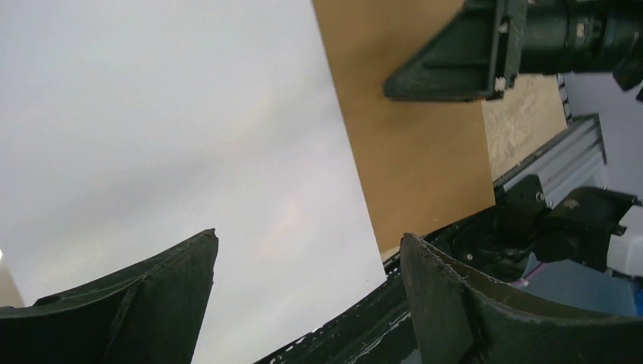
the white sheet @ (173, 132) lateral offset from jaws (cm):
12.5 to the left
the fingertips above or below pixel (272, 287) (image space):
above
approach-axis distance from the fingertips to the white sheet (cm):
14.1
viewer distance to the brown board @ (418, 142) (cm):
39.9
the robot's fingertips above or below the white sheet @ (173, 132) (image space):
below
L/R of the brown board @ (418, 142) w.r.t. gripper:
right
